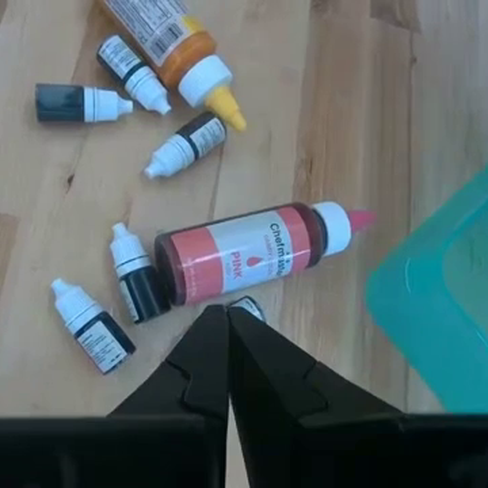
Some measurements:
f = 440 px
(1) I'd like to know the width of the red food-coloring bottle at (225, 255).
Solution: 32 millimetres
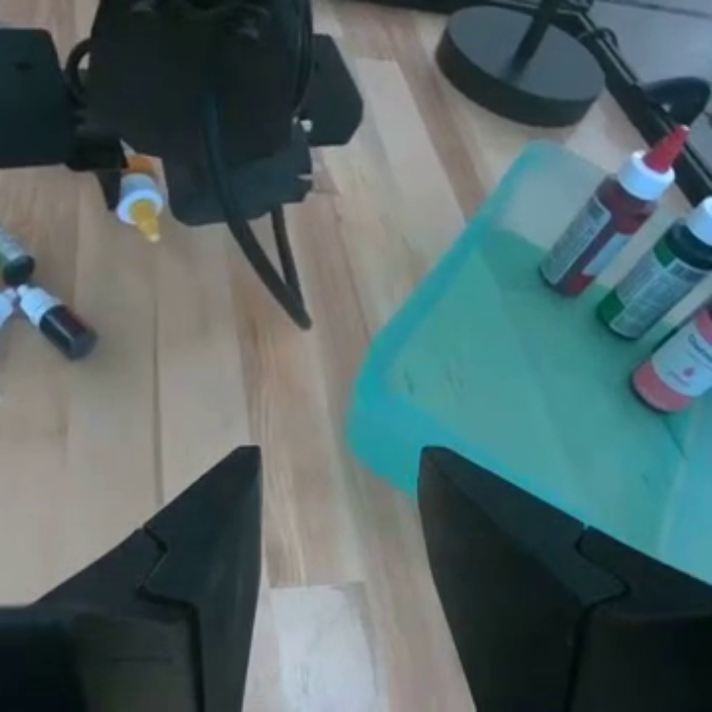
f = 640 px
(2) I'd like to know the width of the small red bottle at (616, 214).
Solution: 32 millimetres
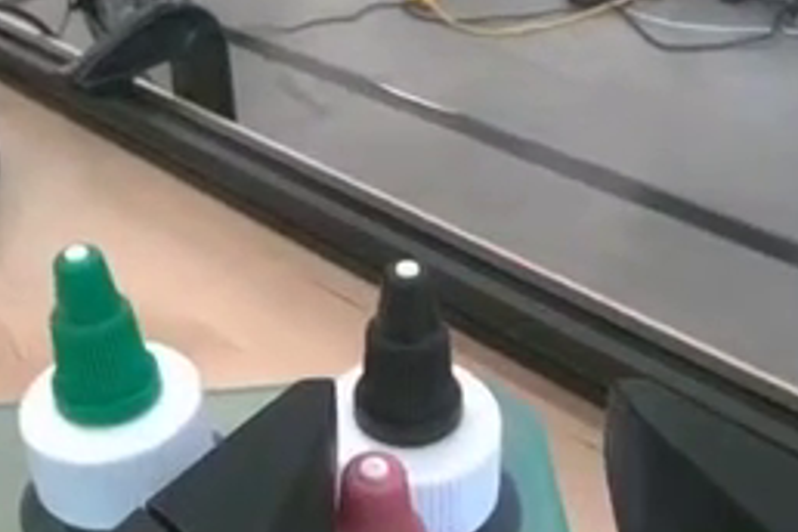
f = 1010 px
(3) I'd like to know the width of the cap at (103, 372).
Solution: 12 millimetres
